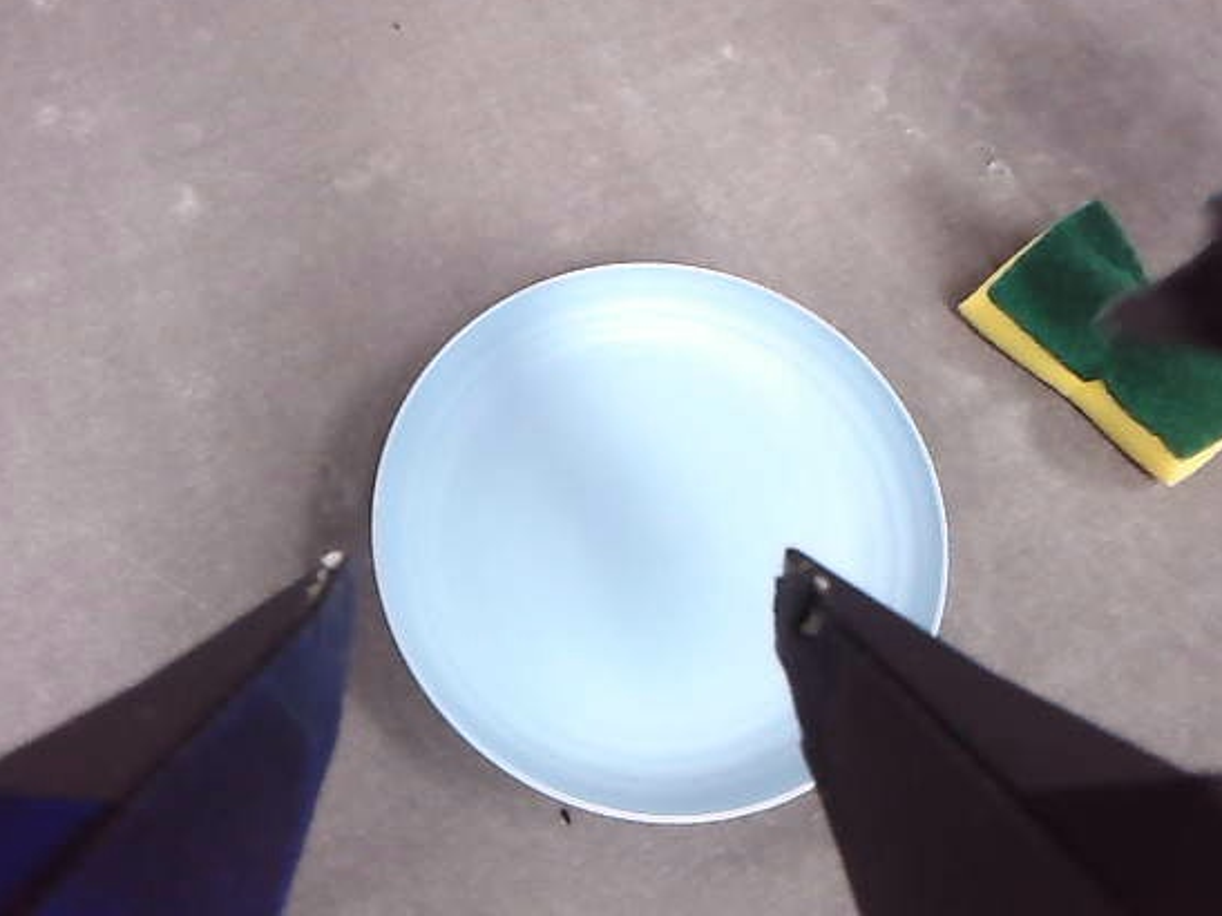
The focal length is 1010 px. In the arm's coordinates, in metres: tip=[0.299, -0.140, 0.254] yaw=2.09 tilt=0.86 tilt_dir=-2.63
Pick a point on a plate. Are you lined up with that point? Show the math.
Plate: at (606, 463)
Going straight down, the gripper lands at: (568, 826)
Gap right in the picture ≈ 0.016 m
Gap up in the picture ≈ 0.125 m
Picture right, in the arm's axes = (cos(yaw), sin(yaw)) = (cos(2.09), sin(2.09)) = (-0.496, 0.868)
Picture up, in the arm's axes = (-sin(yaw), cos(yaw)) = (-0.868, -0.496)
Move = gap right × picture right + gap up × picture up = 0.016 × (-0.496, 0.868) + 0.125 × (-0.868, -0.496) = (-0.116, -0.048) m
Goal = tip + move = (0.299, -0.140) + (-0.116, -0.048) = (0.183, -0.188) m
Length of the move = √((-0.116)² + (-0.048)²) = 0.126 m
Lined up (within 0.02 m)? 0.126 ≥ 0.02, so no
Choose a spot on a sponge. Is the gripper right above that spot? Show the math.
Sponge: at (1167, 403)
Going straight down, the gripper lands at: (568, 826)
Gap right in the picture ≈ 0.220 m
Gap up in the picture ≈ 0.138 m
Picture right, in the arm's axes = (cos(yaw), sin(yaw)) = (cos(2.09), sin(2.09)) = (-0.496, 0.868)
Picture up, in the arm's axes = (-sin(yaw), cos(yaw)) = (-0.868, -0.496)
Move = gap right × picture right + gap up × picture up = 0.220 × (-0.496, 0.868) + 0.138 × (-0.868, -0.496) = (-0.229, 0.123) m
Goal = tip + move = (0.299, -0.140) + (-0.229, 0.123) = (0.070, -0.017) m
Length of the move = √((-0.229)² + 0.123²) = 0.260 m
Lined up (within 0.02 m)? 0.260 ≥ 0.02, so no
